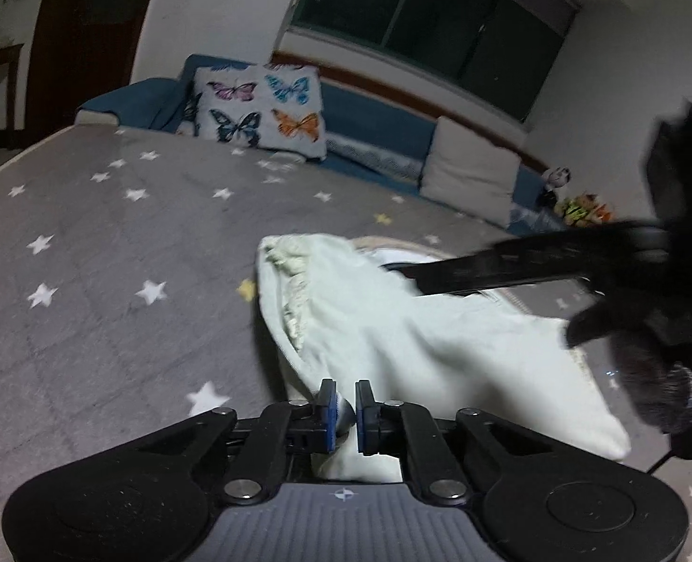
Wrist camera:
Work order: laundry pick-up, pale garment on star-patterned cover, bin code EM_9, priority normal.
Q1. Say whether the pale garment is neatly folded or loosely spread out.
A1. Loosely spread out

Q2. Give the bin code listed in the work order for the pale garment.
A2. EM_9

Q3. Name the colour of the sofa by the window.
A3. Blue

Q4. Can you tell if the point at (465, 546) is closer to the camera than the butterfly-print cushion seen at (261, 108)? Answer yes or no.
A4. yes

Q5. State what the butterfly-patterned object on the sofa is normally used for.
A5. Resting or leaning against

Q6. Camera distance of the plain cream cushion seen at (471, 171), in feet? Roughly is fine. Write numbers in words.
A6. six feet

